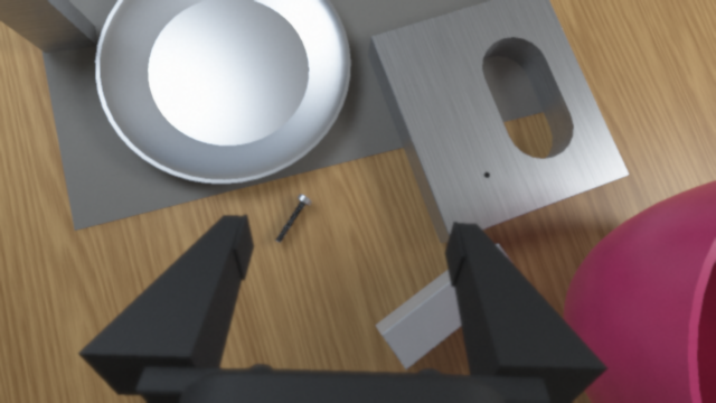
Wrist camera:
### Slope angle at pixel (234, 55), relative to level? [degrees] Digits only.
0

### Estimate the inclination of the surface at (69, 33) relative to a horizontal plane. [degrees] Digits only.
90

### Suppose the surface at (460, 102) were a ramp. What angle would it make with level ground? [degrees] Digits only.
0

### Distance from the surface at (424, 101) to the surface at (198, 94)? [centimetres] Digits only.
17.1

